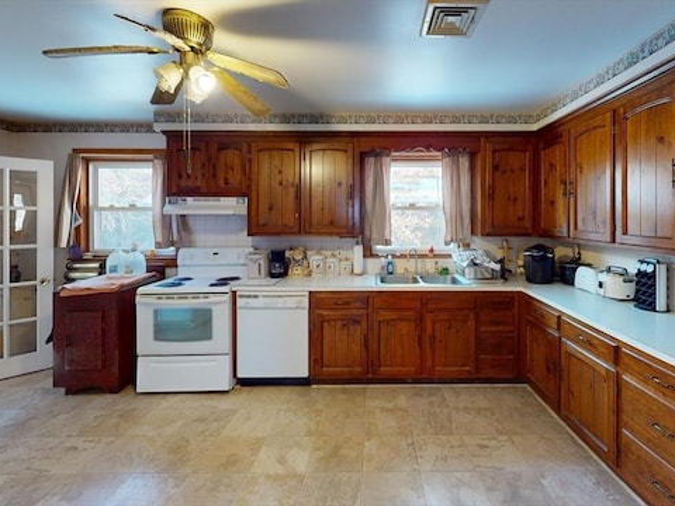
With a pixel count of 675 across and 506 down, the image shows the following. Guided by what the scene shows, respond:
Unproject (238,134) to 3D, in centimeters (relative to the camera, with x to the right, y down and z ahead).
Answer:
(-87, -107, 399)

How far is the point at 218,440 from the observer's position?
112 inches

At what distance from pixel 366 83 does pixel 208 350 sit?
7.92 feet

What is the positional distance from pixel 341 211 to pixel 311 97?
3.32 feet

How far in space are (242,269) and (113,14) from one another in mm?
2424

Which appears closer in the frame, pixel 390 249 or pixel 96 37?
pixel 96 37

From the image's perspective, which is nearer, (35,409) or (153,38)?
(153,38)

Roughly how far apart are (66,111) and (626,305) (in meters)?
4.77

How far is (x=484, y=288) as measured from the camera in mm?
3483

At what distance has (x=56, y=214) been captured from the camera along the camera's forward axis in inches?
179

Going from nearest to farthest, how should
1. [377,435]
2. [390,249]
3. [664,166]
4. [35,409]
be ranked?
1. [664,166]
2. [377,435]
3. [35,409]
4. [390,249]

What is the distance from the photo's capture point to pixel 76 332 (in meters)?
3.66

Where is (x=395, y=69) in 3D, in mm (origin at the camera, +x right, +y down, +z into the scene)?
(389, -1202, 2810)

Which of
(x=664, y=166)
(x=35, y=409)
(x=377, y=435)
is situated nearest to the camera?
(x=664, y=166)

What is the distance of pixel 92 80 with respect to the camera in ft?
10.6

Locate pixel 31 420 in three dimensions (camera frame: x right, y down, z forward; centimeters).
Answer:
(-212, 117, 323)

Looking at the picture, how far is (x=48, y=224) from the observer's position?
429 cm

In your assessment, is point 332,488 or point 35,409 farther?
point 35,409

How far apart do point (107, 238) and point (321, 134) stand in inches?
97.1

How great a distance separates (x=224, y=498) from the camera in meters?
2.24

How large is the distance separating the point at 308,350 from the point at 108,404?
1546mm

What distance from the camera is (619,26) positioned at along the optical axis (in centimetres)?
213

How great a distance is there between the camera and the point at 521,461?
240 centimetres
